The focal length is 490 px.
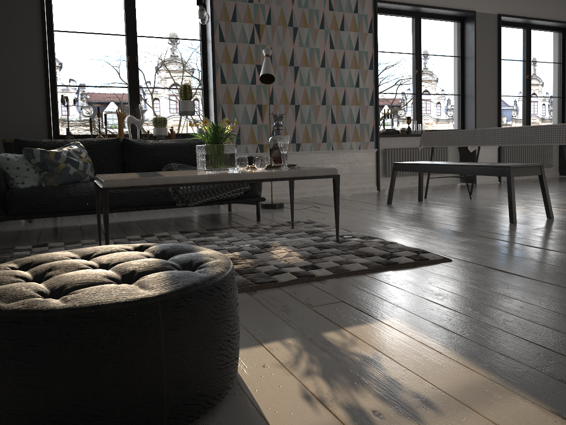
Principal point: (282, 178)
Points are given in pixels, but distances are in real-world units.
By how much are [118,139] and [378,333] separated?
134 inches

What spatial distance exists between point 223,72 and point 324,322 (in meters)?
4.52

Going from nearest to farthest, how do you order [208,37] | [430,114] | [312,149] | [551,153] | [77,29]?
1. [208,37]
2. [312,149]
3. [551,153]
4. [77,29]
5. [430,114]

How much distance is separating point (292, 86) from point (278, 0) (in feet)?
3.51

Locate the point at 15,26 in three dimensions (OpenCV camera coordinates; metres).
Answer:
(-2.71, -1.54, 4.96)

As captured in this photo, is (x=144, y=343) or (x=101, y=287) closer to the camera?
(x=144, y=343)

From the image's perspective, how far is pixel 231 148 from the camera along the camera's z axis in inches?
124

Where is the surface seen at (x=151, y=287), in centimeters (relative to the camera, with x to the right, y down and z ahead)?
(-30, 25, 113)

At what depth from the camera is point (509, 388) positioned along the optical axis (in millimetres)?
1294

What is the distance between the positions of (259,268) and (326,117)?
4.16 m

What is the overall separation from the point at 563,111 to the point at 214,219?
7059 mm

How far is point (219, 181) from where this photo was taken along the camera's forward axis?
9.32ft

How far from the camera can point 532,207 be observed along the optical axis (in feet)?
15.7

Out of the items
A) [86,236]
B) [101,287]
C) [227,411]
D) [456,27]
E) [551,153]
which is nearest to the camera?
[101,287]

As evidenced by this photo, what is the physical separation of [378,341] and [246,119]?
463 centimetres

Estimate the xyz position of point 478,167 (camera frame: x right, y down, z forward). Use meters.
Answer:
(1.68, -0.10, 4.21)

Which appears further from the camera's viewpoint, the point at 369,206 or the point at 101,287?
the point at 369,206

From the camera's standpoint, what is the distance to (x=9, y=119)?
4.98 meters

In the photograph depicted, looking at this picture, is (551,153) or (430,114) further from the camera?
(430,114)

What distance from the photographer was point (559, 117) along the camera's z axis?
8.60 meters

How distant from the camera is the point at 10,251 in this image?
10.5 ft

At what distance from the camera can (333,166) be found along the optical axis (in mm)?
6530

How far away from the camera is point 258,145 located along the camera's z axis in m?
6.10
